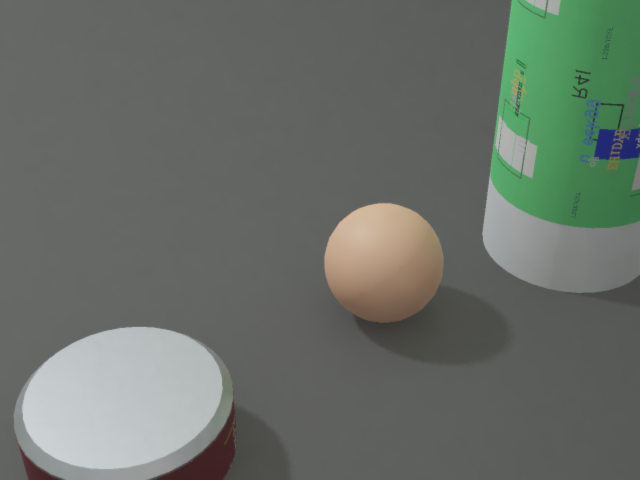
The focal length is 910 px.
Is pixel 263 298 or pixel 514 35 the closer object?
pixel 514 35

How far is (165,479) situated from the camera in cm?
33.1

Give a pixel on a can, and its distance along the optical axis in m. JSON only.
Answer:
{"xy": [128, 410], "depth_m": 0.349}

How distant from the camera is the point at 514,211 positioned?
456 mm

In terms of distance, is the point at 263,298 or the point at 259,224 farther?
the point at 259,224

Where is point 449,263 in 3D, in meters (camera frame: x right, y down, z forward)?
(0.069, 0.012, 0.483)

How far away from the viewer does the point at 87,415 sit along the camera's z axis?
0.347m

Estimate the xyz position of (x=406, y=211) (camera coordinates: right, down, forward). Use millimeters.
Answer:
(40, -13, 425)

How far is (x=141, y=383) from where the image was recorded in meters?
0.361

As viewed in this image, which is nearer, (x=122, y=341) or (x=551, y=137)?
(x=122, y=341)

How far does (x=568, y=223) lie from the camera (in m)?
0.440

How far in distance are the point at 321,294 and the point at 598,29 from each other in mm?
182

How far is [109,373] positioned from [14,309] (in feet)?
0.365

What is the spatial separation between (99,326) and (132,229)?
0.082m

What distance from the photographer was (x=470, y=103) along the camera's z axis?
0.631m

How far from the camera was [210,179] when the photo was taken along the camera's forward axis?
55.1cm

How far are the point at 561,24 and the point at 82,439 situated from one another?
25.9cm

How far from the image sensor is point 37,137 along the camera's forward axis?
1.945 feet
